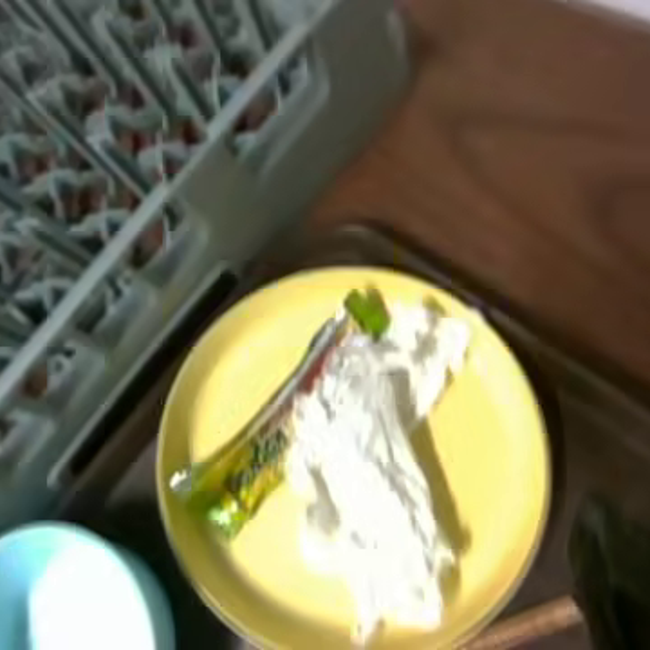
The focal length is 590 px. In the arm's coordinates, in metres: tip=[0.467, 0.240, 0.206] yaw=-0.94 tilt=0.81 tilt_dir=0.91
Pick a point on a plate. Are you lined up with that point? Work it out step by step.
Plate: pixel (280, 603)
Going straight down, the gripper lands at: (389, 536)
Error right in the picture ≈ -0.055 m
Error up in the picture ≈ -0.032 m
Picture right, in the arm's axes = (cos(yaw), sin(yaw)) = (cos(-0.94), sin(-0.94)) = (0.590, -0.808)
Picture up, in the arm's axes = (-sin(yaw), cos(yaw)) = (0.808, 0.590)
Move = error right × picture right + error up × picture up = -0.055 × (0.590, -0.808) + (-0.032) × (0.808, 0.590) = (-0.058, 0.026) m
Target = tip + move = (0.467, 0.240) + (-0.058, 0.026) = (0.409, 0.266) m
Length of the move = √((-0.058)² + 0.026²) = 0.064 m
Lined up (within 0.02 m)? 0.064 ≥ 0.02, so no
